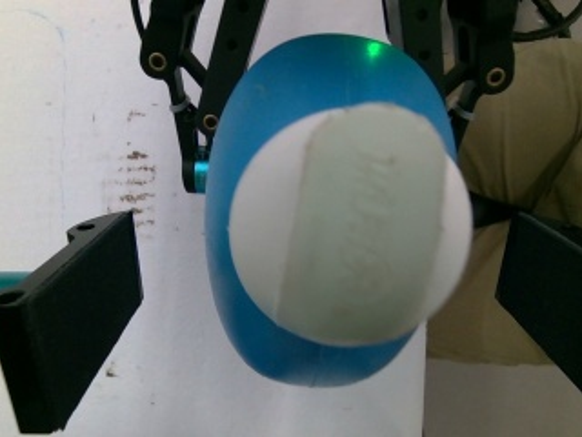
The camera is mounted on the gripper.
Prompt: Note to self: check how much farther the surface at [477, 408] is from the camera than the surface at [240, 417]. No need to be exact. Reply in plain English.
Response: Around 666 millimetres deeper.

Prompt: How far is the surface at [168, 113] from me, looking through this camera? No need to be exact. Reply in plain English.
Response: Looks like 319 millimetres.

Prompt: Which of the surface at [486, 335] and the surface at [6, 248] is at the greater distance from the camera? Reply in plain English.
Response: The surface at [486, 335] lies farther out.

Prompt: depth of the surface at [22, 37] relative to the surface at [179, 31], how much more
No need to be exact. Reply in plain English.
Response: 197 millimetres.

Prompt: Give me the direct distance from the surface at [477, 408] to the surface at [240, 417]. No need to be exact. Reply in plain English.
Response: Around 893 millimetres.

